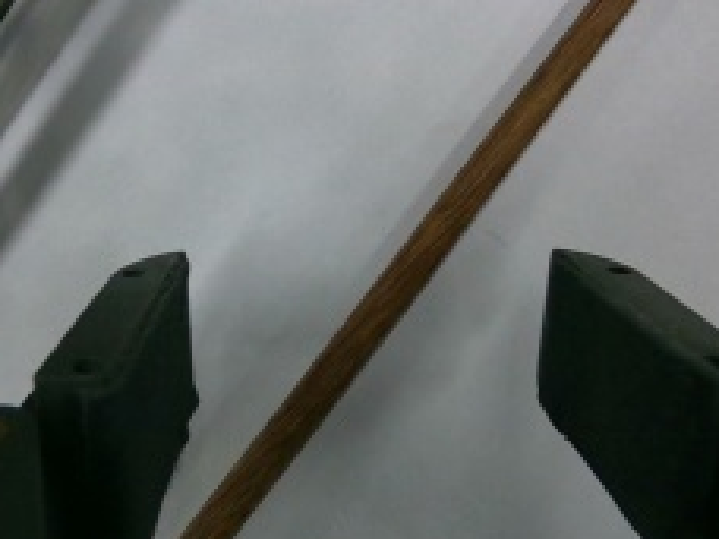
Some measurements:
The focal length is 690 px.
**Can you tell how far the brown wooden chopstick at (449,212) is from the camera?**
12.3 centimeters, roughly.

**How much distance lies between the brown wooden chopstick at (449,212) and the surface at (130,247), point to point?**
About 5.7 centimeters apart.

**The surface at (443,209) from the surface at (430,209), distance?**
Approximately 0.2 centimeters.

**How far is the surface at (320,231) from where the picture was taken?**
About 12.2 centimeters from the camera.

**Estimate the distance that separates the surface at (89,442) and the surface at (625,181).**
Close to 10.0 centimeters.

**between the surface at (443,209) and the surface at (89,442) which is further from camera**
The surface at (443,209) is more distant.

